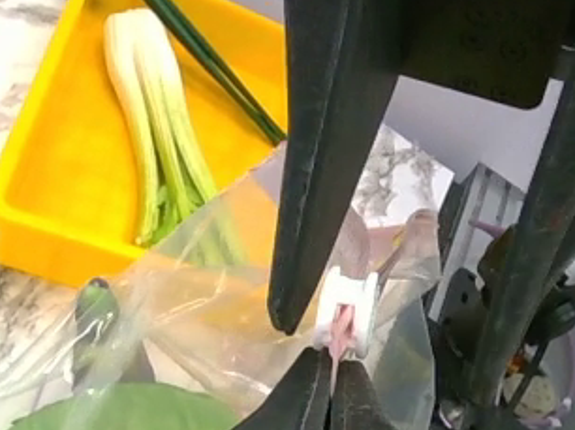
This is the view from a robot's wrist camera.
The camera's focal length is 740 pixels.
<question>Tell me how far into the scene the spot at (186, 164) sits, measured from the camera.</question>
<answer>Approximately 61.5 cm.</answer>
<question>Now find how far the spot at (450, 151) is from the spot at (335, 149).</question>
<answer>Approximately 77.8 cm.</answer>
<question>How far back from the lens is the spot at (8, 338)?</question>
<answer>Approximately 47.0 cm.</answer>
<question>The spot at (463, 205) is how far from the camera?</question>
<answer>Approximately 82.9 cm.</answer>
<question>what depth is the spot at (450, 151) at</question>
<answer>Approximately 89.6 cm.</answer>
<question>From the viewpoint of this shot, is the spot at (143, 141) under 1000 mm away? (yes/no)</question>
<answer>Yes.</answer>
